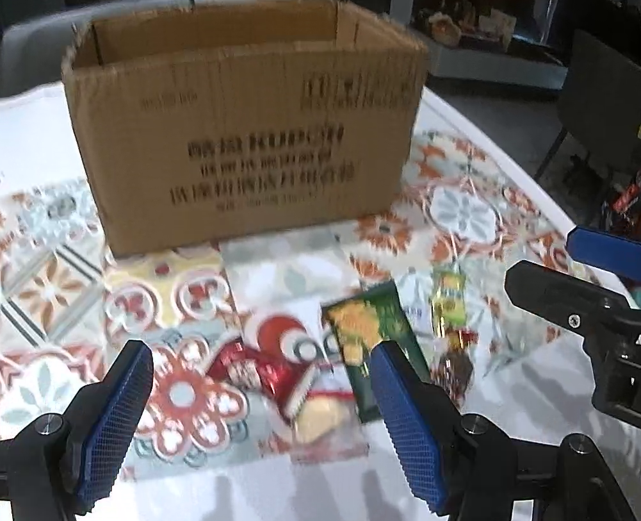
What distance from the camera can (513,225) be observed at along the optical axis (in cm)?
36.3

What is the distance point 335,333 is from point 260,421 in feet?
0.239

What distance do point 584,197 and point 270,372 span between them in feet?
7.050

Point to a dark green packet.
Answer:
[364,341]

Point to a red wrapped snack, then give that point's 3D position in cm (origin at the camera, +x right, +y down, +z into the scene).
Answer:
[250,371], at (-3.8, 6.2, 21.0)

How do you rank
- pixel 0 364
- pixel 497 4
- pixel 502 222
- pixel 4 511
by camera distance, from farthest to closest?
1. pixel 497 4
2. pixel 502 222
3. pixel 0 364
4. pixel 4 511

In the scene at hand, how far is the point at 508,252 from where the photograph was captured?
1.100 feet

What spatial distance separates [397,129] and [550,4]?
3.392m

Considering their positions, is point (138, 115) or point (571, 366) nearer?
point (138, 115)

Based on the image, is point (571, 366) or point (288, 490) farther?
point (571, 366)

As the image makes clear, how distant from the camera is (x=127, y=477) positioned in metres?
0.174

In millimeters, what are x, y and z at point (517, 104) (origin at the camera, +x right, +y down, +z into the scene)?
(1522, -1126, 2532)

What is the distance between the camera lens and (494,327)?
0.277 metres

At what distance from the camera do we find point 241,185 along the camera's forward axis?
25.9 cm

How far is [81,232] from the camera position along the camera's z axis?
0.941 feet

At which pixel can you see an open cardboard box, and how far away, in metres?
(239,129), 0.225 metres

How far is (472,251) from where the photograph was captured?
0.329 m

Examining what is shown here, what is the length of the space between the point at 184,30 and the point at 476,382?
0.359 meters

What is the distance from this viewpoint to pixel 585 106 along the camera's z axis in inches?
45.29

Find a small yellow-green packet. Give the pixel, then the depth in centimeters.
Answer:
(447,300), 27.8 centimeters

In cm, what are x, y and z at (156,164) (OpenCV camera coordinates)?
(-9.9, -5.9, 22.1)
